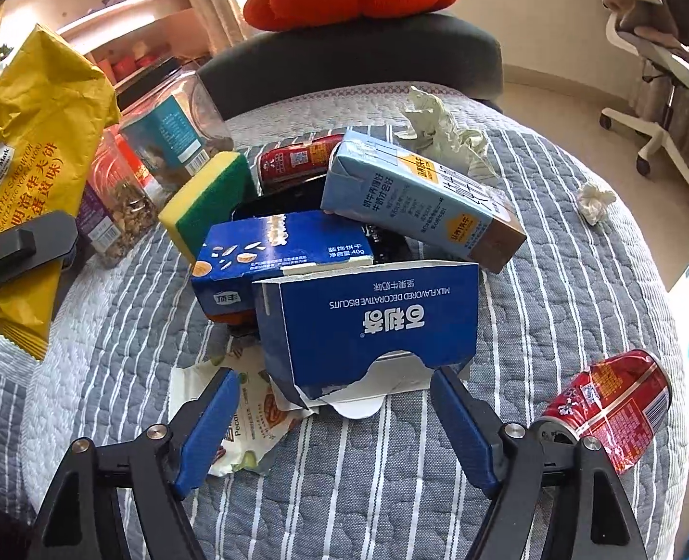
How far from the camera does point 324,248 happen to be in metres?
0.14

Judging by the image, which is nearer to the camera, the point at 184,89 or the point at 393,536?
the point at 393,536

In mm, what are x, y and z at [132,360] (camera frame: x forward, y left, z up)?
(188, 170, -63)

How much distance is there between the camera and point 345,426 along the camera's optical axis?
15.2 centimetres

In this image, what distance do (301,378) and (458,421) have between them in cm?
6.9

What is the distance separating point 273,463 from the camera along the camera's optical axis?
0.14 meters

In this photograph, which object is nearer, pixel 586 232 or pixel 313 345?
pixel 313 345

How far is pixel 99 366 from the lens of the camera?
0.19 m

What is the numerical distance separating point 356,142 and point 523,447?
152mm

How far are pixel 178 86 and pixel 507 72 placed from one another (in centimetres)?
142.3

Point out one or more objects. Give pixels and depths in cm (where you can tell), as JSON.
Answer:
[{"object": "striped table cover", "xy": [382, 484], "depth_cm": 13.1}, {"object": "crushed red can", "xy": [608, 402]}, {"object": "black tray", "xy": [296, 200]}, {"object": "torn dark blue biscuit box", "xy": [368, 320], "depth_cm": 12.3}, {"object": "white nut wrapper", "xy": [238, 417]}, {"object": "sponge", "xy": [204, 195], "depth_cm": 18.3}]

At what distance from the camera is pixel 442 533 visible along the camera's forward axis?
0.11 metres

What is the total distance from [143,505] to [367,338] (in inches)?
4.11

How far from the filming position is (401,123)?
0.32m

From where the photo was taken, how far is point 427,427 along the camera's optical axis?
146 millimetres

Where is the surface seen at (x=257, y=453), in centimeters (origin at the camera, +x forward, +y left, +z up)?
(13.8, 4.7, -9.5)

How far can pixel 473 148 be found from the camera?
8.23 inches

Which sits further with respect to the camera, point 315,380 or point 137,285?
point 137,285
